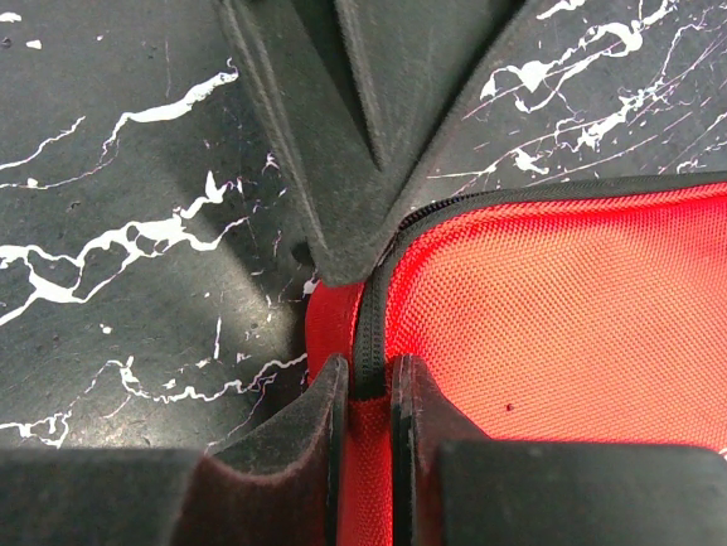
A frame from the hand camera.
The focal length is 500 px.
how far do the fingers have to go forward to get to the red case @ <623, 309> 2.2 cm
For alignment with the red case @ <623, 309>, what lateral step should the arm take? 8.2 cm to the right
